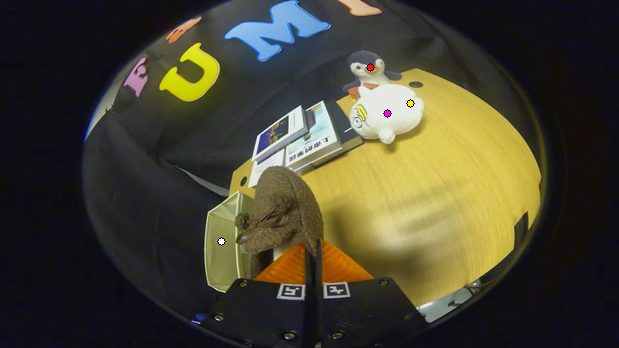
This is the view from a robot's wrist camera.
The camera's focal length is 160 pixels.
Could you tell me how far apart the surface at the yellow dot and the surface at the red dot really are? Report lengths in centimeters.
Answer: 15.7 centimeters.
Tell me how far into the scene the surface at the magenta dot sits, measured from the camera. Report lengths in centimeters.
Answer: 29.3 centimeters.
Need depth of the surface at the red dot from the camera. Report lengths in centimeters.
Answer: 29.2 centimeters.
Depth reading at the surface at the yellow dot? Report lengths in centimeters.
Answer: 26.6 centimeters.
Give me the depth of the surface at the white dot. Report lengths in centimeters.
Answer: 38.4 centimeters.
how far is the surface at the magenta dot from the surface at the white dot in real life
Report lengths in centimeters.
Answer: 58.4 centimeters.
